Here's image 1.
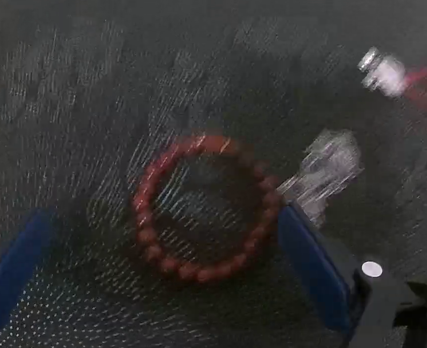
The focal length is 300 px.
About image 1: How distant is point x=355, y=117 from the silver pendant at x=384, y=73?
About 55 mm.
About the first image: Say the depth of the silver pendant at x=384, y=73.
About 186 mm.
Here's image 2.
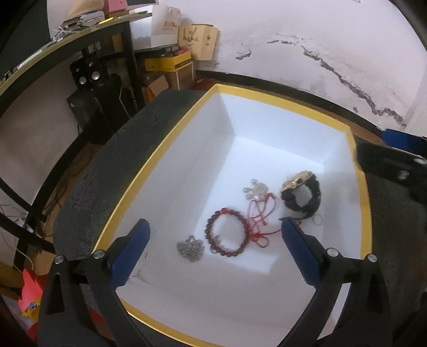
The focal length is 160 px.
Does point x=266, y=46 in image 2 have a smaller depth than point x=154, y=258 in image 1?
No.
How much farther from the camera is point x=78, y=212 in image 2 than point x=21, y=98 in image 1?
69 mm.
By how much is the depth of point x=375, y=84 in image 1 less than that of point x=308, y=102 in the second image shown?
1135 mm.
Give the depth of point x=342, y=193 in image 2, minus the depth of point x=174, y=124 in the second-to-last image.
31 mm.
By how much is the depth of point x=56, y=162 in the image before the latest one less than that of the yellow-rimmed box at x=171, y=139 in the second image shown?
39 mm.
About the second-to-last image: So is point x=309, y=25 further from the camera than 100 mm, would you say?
Yes.
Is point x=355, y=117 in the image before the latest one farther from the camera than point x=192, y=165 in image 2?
No.
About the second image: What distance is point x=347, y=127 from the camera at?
About 198 mm.
